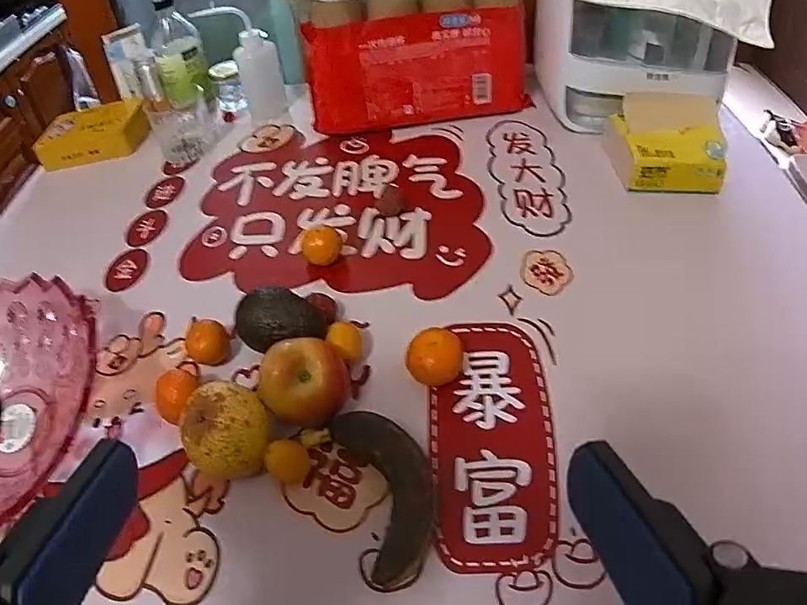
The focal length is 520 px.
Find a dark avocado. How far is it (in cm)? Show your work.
Position in the image: (268, 316)
Opposite edges: (234, 327), (315, 306)
Span in pixels = √((315 − 234)² + (327 − 306)²) = 84 px
Physical span ≈ 7.1 cm
Depth = focal length × physical span ÷ span in pixels = 520 × 7.1 ÷ 84 = 44.0 cm
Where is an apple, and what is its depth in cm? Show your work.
Position in the image: (301, 374)
Opposite edges: (257, 382), (349, 382)
Span in pixels = 349 − 257 = 92 px
Physical span ≈ 6.8 cm
Depth = focal length × physical span ÷ span in pixels = 520 × 6.8 ÷ 92 = 38.4 cm
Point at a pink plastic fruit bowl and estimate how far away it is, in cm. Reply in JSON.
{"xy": [25, 336], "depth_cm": 45.4}
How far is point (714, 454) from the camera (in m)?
0.326
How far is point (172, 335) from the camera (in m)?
0.473
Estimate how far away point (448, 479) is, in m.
0.355
